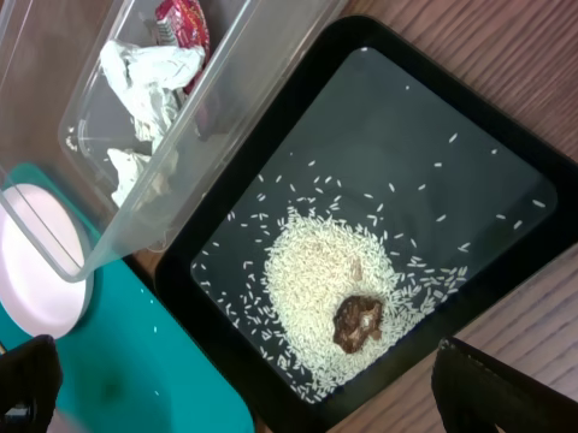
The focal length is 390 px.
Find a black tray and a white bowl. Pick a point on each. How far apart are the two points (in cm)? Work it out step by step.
Black tray: at (565, 185), depth ≈ 22.9 cm
White bowl: at (46, 301), depth ≈ 48.3 cm
Offset in the image plane ≈ 45.4 cm
Depth offset = 48.3 - 22.9 = 25.4 cm
Total distance = √(offset in the image plane² + depth offset²) = √(45.4² + 25.4²) = 52.0 cm
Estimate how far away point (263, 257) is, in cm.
33.4
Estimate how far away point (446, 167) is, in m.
0.260
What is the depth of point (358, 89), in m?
0.279
